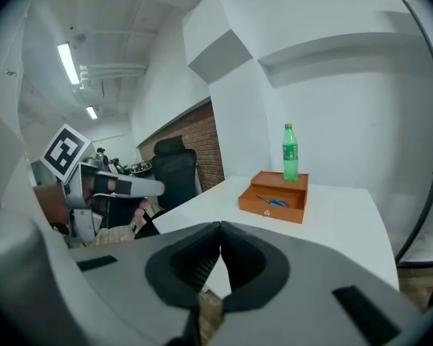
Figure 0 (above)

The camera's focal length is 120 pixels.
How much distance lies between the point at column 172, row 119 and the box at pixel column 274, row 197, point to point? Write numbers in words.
one hundred fifty centimetres

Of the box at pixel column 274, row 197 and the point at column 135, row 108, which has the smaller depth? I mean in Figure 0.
the box at pixel column 274, row 197

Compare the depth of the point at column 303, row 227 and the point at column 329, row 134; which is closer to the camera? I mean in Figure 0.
the point at column 303, row 227

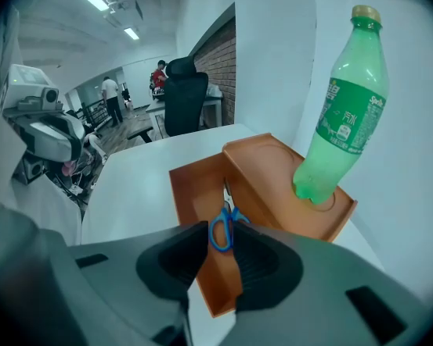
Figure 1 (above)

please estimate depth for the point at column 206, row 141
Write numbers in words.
forty-one centimetres

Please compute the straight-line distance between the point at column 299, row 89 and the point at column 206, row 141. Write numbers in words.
thirty-two centimetres

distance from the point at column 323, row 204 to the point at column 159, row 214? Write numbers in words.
twenty-nine centimetres

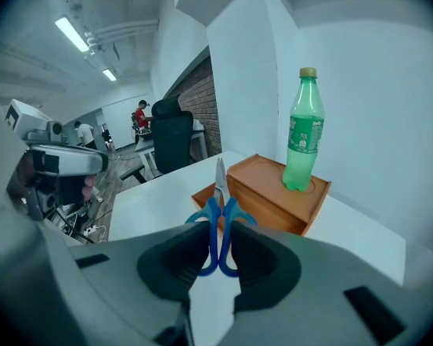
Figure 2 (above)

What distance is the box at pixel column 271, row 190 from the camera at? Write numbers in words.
twenty-five centimetres

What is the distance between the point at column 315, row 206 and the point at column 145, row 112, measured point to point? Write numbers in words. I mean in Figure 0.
three hundred ten centimetres

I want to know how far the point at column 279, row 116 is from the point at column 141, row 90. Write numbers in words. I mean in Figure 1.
five hundred eighty centimetres

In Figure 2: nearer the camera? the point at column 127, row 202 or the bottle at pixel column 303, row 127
the bottle at pixel column 303, row 127

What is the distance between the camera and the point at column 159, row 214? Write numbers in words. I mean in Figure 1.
twenty-two centimetres

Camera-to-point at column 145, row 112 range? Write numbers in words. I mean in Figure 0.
two hundred twenty-four centimetres

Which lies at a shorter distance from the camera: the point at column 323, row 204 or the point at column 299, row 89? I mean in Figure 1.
the point at column 323, row 204

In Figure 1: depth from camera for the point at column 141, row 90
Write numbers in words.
three hundred seventy-eight centimetres

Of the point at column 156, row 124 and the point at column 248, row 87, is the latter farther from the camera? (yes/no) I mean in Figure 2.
no

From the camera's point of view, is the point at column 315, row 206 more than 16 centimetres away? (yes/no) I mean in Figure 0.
yes

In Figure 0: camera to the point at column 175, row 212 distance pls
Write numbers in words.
fifty-three centimetres

